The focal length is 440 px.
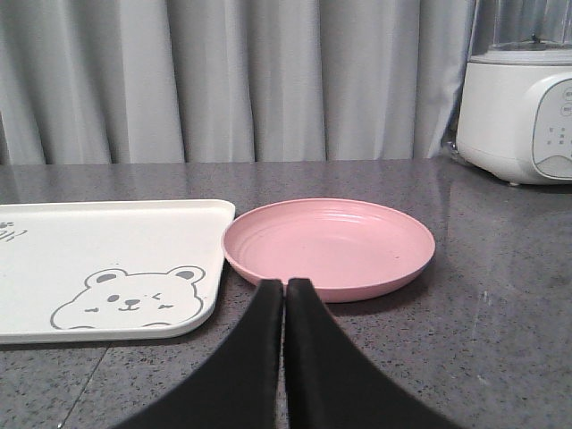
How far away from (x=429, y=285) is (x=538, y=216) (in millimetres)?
232

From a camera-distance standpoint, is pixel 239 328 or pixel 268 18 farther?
pixel 268 18

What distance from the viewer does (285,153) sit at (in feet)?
2.665

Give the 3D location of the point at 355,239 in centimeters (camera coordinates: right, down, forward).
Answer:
(7.2, 4.0, 45.9)

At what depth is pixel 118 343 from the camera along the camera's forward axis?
0.320 metres

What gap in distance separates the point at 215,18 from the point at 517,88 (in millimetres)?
472

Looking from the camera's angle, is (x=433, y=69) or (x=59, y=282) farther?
(x=433, y=69)

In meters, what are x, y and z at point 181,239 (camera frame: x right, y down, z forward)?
(-0.110, 0.041, 0.474)

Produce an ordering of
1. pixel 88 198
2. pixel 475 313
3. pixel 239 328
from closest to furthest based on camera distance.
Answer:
pixel 239 328, pixel 475 313, pixel 88 198

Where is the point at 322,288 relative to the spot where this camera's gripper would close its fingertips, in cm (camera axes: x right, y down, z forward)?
(2.7, 3.5, 21.1)

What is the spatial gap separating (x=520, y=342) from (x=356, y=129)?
0.540m

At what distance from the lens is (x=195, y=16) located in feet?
2.435

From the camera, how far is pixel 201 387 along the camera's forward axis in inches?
2.69

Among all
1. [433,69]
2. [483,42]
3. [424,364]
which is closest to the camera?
[424,364]

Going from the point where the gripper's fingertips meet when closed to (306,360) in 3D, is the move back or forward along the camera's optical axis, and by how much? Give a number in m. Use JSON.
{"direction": "back", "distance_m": 0.042}

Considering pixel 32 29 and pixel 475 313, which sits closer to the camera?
pixel 475 313

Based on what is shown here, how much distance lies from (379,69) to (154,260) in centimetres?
51.9

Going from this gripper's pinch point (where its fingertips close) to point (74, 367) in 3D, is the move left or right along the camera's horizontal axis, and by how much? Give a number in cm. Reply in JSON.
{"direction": "left", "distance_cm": 14.0}

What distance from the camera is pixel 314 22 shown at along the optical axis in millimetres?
717

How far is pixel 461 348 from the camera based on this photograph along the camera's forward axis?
1.016 feet

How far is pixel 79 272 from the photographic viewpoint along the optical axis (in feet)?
1.354

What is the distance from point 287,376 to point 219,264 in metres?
0.305

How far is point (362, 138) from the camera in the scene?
80.5 centimetres

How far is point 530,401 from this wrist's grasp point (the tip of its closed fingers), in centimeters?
22.1

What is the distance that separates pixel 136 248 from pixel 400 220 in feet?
0.896

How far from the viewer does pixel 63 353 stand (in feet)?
1.023

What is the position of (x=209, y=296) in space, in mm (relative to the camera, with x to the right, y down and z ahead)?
(-59, 75, 348)
